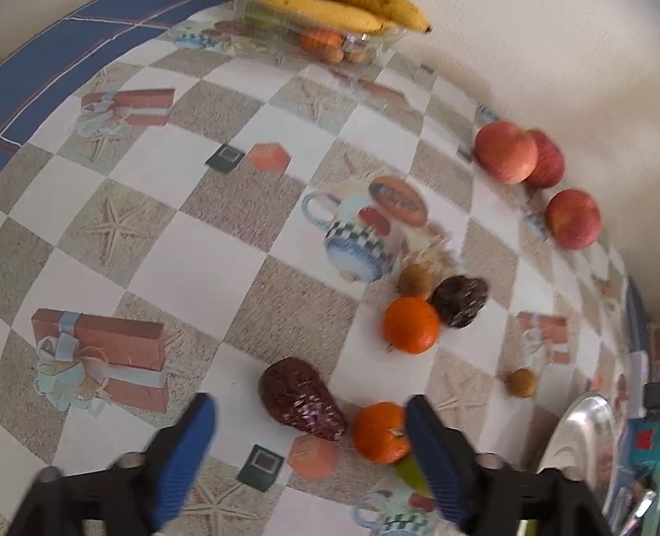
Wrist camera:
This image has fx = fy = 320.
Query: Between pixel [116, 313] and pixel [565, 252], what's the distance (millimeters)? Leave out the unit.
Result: 456
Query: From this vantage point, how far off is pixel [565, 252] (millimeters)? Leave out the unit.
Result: 317
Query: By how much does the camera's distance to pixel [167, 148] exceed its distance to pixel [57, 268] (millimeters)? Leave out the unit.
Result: 53
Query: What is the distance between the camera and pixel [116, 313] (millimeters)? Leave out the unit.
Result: 145
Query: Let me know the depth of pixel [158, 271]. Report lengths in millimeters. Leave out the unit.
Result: 163
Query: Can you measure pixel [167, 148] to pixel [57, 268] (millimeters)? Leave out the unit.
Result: 112
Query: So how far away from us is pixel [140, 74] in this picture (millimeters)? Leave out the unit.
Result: 211
